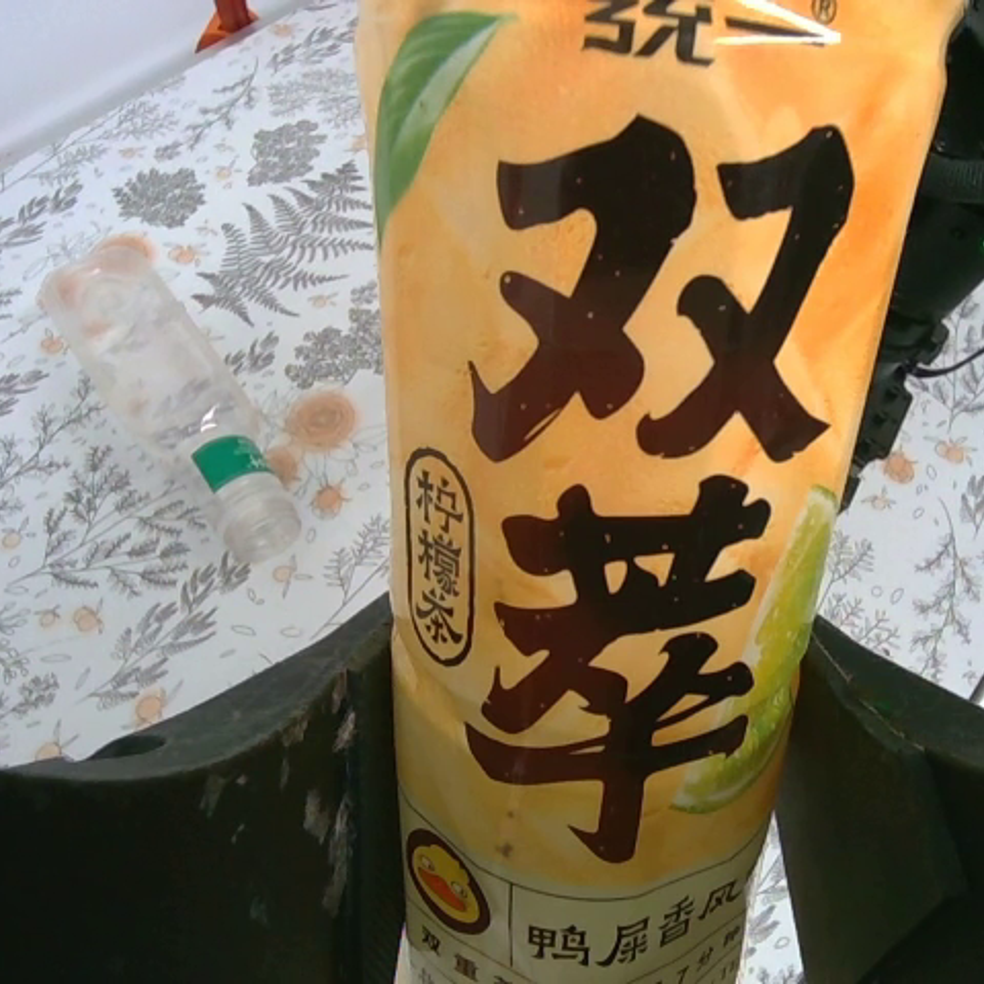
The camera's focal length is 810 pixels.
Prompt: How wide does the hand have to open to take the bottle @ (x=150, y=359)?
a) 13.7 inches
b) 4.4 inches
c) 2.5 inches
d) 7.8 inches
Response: c

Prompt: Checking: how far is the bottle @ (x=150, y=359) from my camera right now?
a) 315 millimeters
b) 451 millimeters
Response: b

